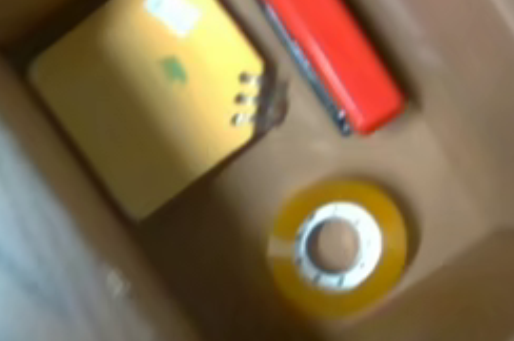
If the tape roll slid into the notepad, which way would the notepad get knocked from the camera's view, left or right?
left
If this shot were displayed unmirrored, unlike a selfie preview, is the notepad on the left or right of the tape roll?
left
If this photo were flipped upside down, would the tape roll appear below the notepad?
no
